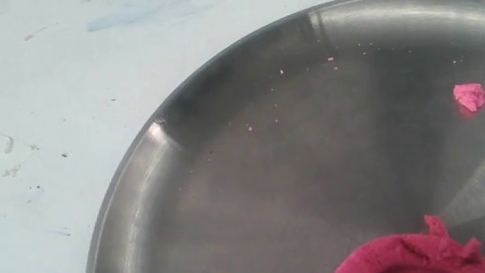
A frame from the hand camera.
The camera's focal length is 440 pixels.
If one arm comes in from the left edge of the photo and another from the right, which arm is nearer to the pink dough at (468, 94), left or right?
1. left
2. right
2
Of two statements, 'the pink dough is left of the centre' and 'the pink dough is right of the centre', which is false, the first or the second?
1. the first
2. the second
1
